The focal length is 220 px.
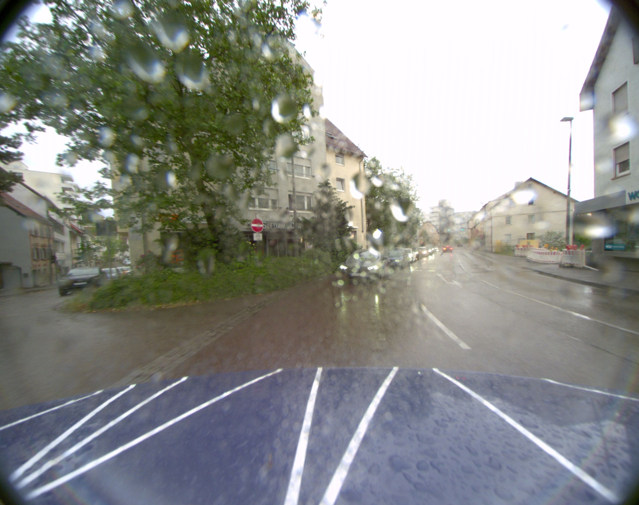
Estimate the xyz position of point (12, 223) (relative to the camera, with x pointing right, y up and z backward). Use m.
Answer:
(-29.20, 3.04, -21.28)

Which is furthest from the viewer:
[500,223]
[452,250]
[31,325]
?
[452,250]

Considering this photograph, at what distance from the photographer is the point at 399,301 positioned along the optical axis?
22.7 ft

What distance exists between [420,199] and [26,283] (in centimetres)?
4949

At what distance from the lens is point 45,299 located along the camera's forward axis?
43.1 ft

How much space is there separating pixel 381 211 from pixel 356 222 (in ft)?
20.9

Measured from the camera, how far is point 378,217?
35.6 meters

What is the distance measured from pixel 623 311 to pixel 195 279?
12.3 meters

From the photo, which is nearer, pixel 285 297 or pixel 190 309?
pixel 190 309

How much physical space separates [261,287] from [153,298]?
338 centimetres

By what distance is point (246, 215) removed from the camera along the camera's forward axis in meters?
14.6

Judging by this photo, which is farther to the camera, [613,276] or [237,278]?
[613,276]

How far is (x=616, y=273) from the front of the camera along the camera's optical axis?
36.0 feet

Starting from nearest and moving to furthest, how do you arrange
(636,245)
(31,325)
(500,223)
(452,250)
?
1. (31,325)
2. (636,245)
3. (500,223)
4. (452,250)

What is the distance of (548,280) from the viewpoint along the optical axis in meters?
10.7

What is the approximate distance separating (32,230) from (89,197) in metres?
25.9

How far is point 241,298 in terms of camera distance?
7869 millimetres

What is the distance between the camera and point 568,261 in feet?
45.0

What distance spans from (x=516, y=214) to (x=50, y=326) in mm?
50503

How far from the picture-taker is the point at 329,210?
13046mm

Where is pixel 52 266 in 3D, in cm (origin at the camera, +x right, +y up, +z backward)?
(-3093, -138, -2588)

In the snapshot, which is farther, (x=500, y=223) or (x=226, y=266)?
(x=500, y=223)

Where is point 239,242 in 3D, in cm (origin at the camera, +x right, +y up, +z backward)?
(-348, 54, -956)
